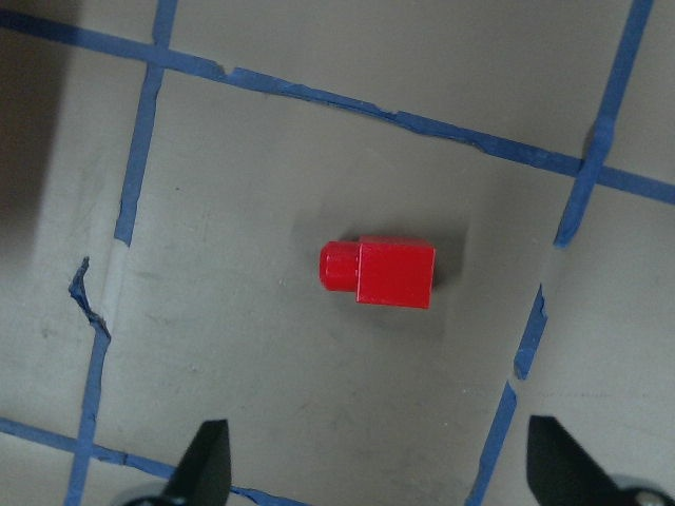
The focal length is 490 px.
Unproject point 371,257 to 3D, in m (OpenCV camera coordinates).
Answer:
(0.014, 0.004, 0.242)

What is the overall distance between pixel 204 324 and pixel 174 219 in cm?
6.2

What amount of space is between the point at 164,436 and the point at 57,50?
0.23m

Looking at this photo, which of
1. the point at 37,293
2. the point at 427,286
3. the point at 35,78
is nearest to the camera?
the point at 427,286

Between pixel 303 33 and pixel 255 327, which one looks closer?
pixel 303 33

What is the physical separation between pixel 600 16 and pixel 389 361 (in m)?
0.21

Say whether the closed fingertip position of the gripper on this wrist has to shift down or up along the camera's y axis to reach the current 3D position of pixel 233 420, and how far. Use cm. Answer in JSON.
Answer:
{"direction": "down", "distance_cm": 4.2}

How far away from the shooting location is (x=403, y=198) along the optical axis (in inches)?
10.48

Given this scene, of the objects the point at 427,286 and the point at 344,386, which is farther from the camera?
the point at 344,386

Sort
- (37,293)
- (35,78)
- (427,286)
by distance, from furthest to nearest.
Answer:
(37,293) > (35,78) > (427,286)

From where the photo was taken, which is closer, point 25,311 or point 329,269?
point 329,269

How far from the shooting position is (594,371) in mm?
277

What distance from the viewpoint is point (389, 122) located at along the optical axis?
260 mm

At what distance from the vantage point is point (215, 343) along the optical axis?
0.28 m

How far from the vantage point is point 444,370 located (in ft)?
0.92

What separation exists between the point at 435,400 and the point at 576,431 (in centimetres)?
8.4

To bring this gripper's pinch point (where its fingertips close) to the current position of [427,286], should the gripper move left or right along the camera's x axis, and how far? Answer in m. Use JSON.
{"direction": "right", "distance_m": 0.031}

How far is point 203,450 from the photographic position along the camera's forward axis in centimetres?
12.5

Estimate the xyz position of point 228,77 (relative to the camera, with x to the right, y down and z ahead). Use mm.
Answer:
(-62, -92, 259)

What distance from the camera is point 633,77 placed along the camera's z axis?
0.25 metres

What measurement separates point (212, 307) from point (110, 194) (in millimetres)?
85

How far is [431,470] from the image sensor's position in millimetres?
291

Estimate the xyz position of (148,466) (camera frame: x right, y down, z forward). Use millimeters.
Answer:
(-121, 134, 300)

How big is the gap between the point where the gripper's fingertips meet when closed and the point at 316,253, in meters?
0.13

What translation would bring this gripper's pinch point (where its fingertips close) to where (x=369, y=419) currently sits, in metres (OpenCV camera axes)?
(0.004, 0.040, 0.128)

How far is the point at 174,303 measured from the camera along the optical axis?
282 mm

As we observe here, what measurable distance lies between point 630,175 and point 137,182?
267 mm
